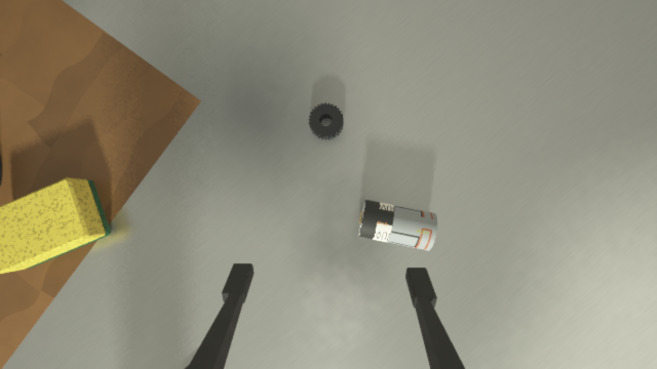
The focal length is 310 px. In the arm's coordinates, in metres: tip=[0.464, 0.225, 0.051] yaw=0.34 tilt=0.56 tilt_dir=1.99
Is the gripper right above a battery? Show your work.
Battery: pixel (397, 224)
Going straight down, the gripper lands at: (337, 239)
Offset right in the image ≈ 0.049 m
Offset up in the image ≈ 0.016 m
Image right, in the arm's axes = (cos(yaw), sin(yaw)) = (cos(0.34), sin(0.34)) = (0.943, 0.333)
Image up, in the arm's axes = (-sin(yaw), cos(yaw)) = (-0.333, 0.943)
Move = offset right × image right + offset up × image up = 0.049 × (0.943, 0.333) + 0.016 × (-0.333, 0.943) = (0.041, 0.031) m
Target = tip + move = (0.464, 0.225) + (0.041, 0.031) = (0.505, 0.256) m
Distance to move = √(0.041² + 0.031²) = 0.051 m
Lined up (within 0.02 m)? 0.051 ≥ 0.02, so no
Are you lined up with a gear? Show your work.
Gear: pixel (320, 116)
Going straight down, the gripper lands at: (337, 239)
Offset right in the image ≈ -0.018 m
Offset up in the image ≈ 0.112 m
Image right, in the arm's axes = (cos(yaw), sin(yaw)) = (cos(0.34), sin(0.34)) = (0.943, 0.333)
Image up, in the arm's axes = (-sin(yaw), cos(yaw)) = (-0.333, 0.943)
Move = offset right × image right + offset up × image up = -0.018 × (0.943, 0.333) + 0.112 × (-0.333, 0.943) = (-0.054, 0.100) m
Target = tip + move = (0.464, 0.225) + (-0.054, 0.100) = (0.410, 0.325) m
Distance to move = √((-0.054)² + 0.100²) = 0.114 m
Lined up (within 0.02 m)? 0.114 ≥ 0.02, so no
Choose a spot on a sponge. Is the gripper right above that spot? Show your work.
Sponge: pixel (50, 223)
Going straight down, the gripper lands at: (337, 239)
Offset right in the image ≈ -0.253 m
Offset up in the image ≈ 0.009 m
Image right, in the arm's axes = (cos(yaw), sin(yaw)) = (cos(0.34), sin(0.34)) = (0.943, 0.333)
Image up, in the arm's axes = (-sin(yaw), cos(yaw)) = (-0.333, 0.943)
Move = offset right × image right + offset up × image up = -0.253 × (0.943, 0.333) + 0.009 × (-0.333, 0.943) = (-0.242, -0.076) m
Target = tip + move = (0.464, 0.225) + (-0.242, -0.076) = (0.222, 0.149) m
Distance to move = √((-0.242)² + (-0.076)²) = 0.254 m
Lined up (within 0.02 m)? 0.254 ≥ 0.02, so no
